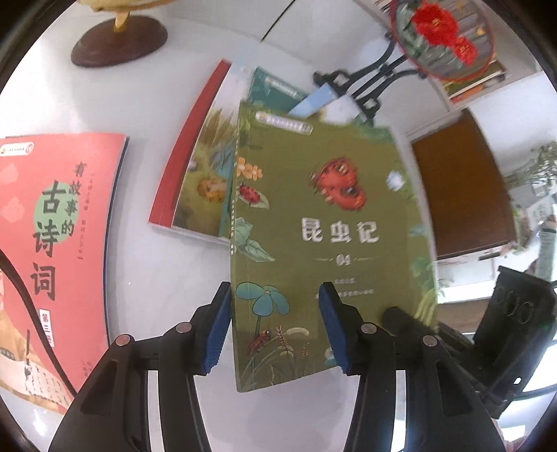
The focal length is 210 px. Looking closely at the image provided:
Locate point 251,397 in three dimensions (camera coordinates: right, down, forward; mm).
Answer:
(-21, 140, 139)

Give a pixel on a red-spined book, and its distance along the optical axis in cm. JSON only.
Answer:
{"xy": [188, 153], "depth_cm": 15.0}

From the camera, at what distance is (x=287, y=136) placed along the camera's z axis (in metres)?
0.158

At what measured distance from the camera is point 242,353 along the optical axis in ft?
0.332

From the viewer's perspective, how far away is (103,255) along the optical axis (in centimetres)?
10.5

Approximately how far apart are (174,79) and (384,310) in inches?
11.49

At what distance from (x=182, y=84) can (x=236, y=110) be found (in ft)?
0.236

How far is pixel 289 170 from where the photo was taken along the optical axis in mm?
149

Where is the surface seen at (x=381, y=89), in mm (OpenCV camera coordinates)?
(190, -258, 287)

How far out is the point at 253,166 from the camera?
14.1 cm

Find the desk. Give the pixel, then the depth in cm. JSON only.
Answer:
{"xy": [156, 271], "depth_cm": 12.9}

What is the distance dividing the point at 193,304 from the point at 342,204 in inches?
5.12

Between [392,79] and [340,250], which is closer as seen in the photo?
[340,250]

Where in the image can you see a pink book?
(52,226)

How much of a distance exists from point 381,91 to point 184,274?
413 millimetres

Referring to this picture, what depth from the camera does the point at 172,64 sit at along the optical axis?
164 millimetres

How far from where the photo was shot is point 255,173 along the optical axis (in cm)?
14.0

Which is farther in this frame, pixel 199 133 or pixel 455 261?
pixel 455 261

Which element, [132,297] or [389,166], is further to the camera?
[389,166]

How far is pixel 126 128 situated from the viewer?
131 mm
